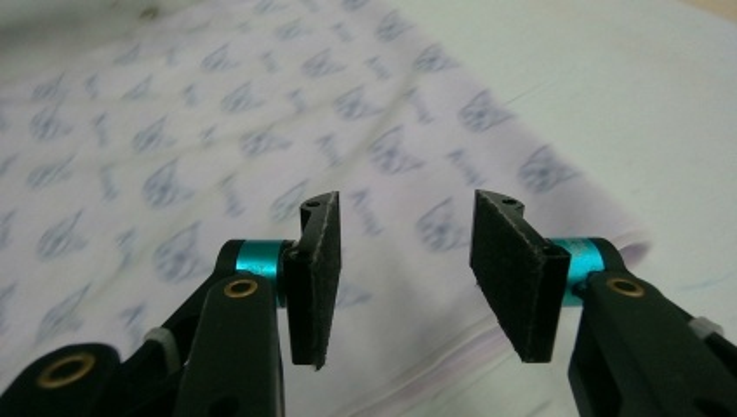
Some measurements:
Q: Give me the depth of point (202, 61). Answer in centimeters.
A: Approx. 29.1 centimeters.
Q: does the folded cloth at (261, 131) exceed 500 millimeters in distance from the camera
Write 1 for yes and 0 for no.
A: 0
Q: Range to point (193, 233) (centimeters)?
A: Approx. 20.1 centimeters.
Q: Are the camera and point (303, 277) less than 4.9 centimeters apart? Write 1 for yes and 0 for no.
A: 0
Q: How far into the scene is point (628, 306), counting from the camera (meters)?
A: Approx. 0.063 meters.
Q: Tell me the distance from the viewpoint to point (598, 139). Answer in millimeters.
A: Approx. 206 millimeters.
